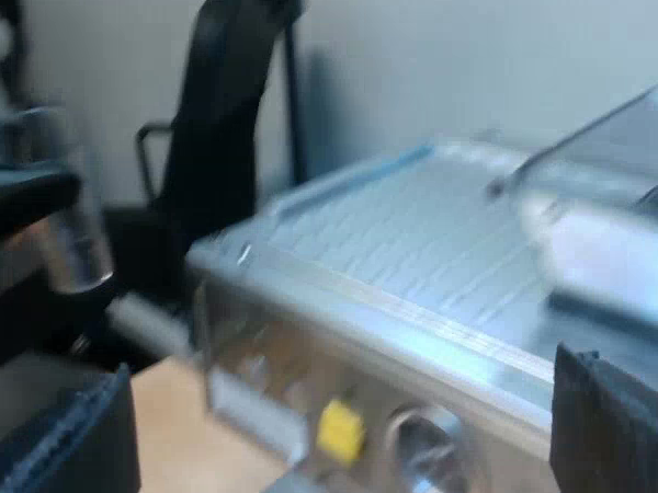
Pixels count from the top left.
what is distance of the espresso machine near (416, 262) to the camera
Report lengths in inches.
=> 12.7 in
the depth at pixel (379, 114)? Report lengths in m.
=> 1.493 m
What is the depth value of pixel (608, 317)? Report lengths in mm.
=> 255 mm
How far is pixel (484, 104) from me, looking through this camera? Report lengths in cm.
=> 129.8 cm
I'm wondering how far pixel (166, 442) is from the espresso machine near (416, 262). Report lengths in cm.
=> 45.5 cm
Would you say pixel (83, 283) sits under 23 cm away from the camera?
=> no
